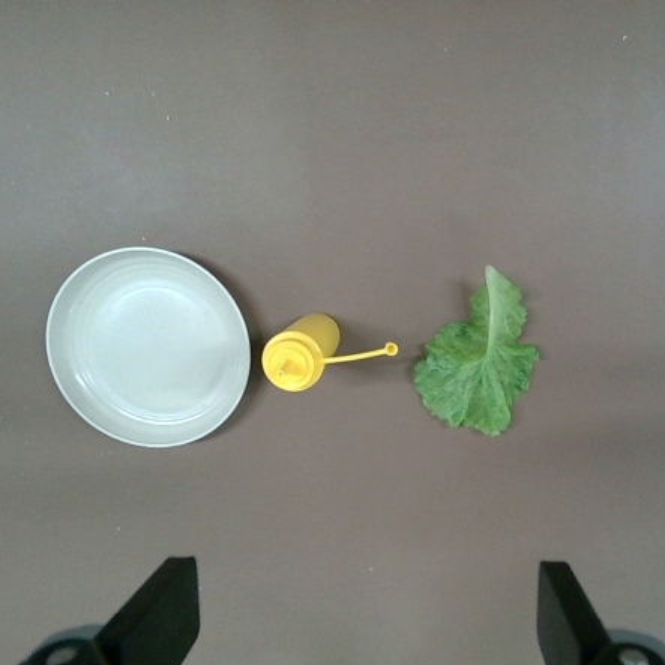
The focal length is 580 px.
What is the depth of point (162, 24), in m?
0.526
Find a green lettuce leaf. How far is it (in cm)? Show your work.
Pixel: (473, 371)
Endpoints: (442, 419), (524, 309)
Span in the image = √((524 - 442)² + (419 - 309)²) = 137 px
Physical span ≈ 13.8 cm
Distance = focal length · physical span / span in the image = 580 · 13.8 / 137 = 58.4 cm
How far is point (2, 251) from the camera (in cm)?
56.4
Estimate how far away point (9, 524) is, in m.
0.623
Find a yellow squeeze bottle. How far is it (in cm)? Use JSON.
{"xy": [296, 356], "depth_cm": 43.6}
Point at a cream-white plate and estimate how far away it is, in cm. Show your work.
Pixel: (146, 334)
Endpoints: (47, 347), (248, 347)
Span in the image = 248 - 47 = 201 px
Physical span ≈ 19.3 cm
Distance = focal length · physical span / span in the image = 580 · 19.3 / 201 = 55.7 cm
